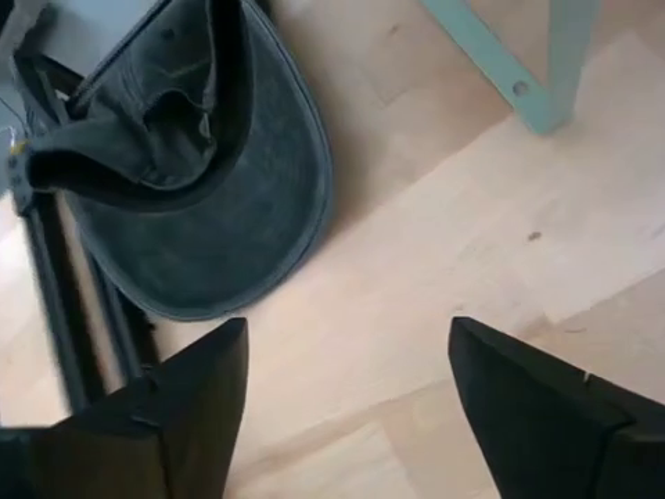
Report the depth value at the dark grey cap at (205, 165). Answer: 27.4 cm
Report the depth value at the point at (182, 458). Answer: 6.4 cm
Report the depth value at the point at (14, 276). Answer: 35.8 cm
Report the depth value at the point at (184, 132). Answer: 28.1 cm
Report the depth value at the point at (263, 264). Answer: 25.0 cm
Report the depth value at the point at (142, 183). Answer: 27.7 cm
